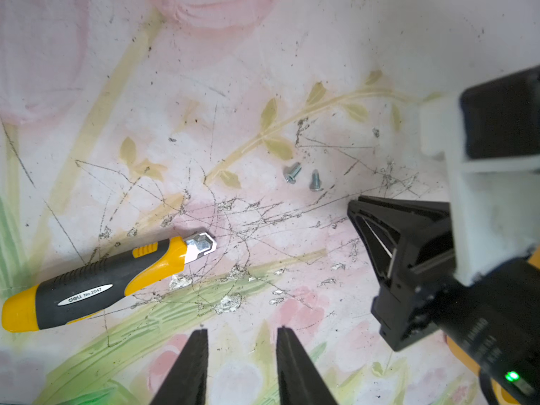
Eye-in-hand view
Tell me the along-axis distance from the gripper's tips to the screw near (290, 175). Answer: approximately 14.2 cm
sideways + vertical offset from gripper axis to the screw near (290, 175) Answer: right 4.3 cm, up 1.6 cm
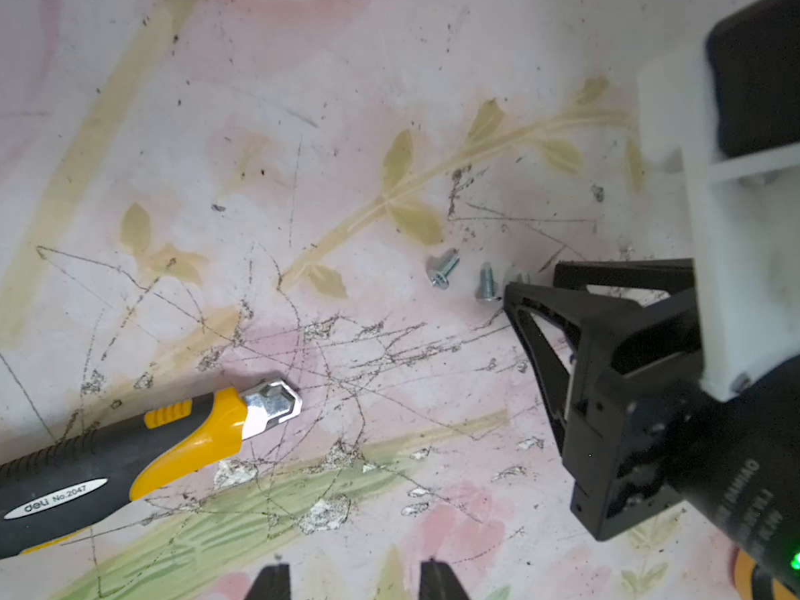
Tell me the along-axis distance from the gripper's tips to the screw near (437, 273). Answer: approximately 14.3 cm
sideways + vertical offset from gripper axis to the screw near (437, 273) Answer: right 3.9 cm, up 1.6 cm
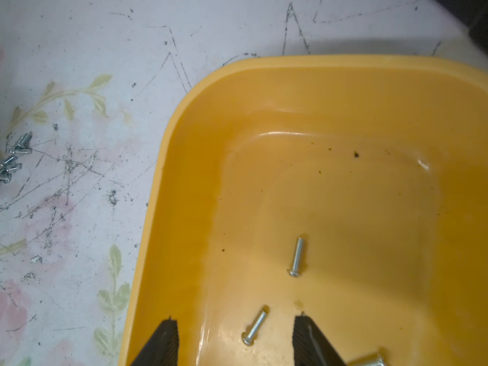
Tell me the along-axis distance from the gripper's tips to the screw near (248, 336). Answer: approximately 5.0 cm
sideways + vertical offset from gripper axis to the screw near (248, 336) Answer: right 1.0 cm, down 7.4 cm
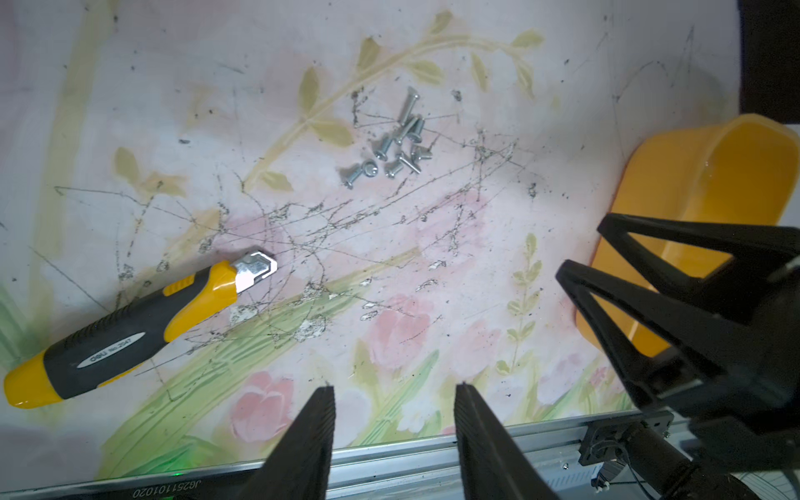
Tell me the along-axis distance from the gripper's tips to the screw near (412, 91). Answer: approximately 16.6 cm
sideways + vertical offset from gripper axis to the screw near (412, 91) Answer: right 1.3 cm, up 8.9 cm
